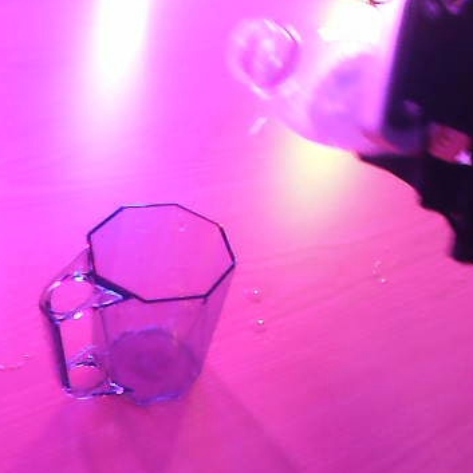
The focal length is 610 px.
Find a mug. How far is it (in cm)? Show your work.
Position in the image: (150, 278)
Edges: (100, 395), (163, 204)
Span in pixels = √((163 − 100)² + (395 − 204)²) = 201 px
Real span ≈ 12.4 cm
Distance from the camera = focal length × real span / span in pixels = 610 × 12.4 / 201 = 37.6 cm
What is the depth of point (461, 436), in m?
0.390
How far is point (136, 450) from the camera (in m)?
0.354
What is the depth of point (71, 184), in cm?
52.8
